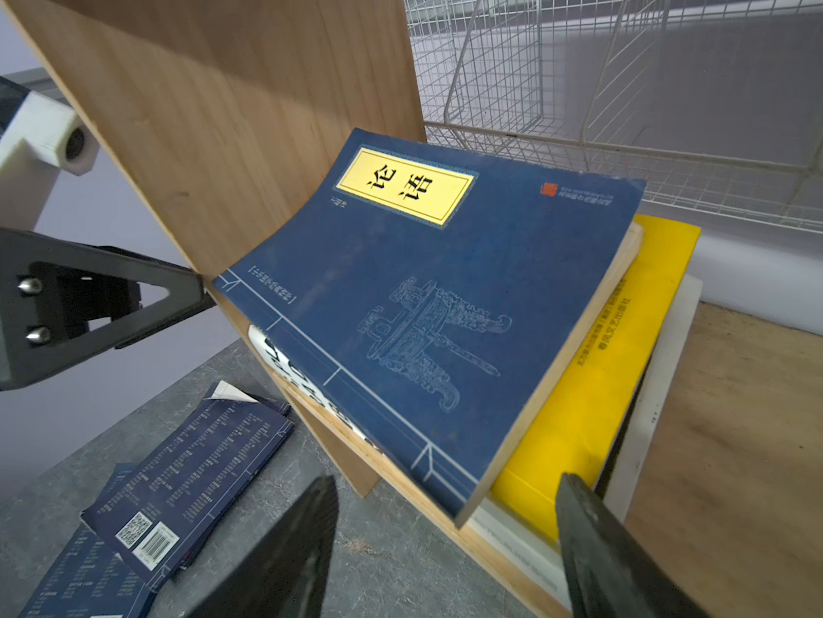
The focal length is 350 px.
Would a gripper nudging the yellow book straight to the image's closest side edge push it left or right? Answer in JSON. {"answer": "right"}
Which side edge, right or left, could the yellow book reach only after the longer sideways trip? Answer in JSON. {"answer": "left"}
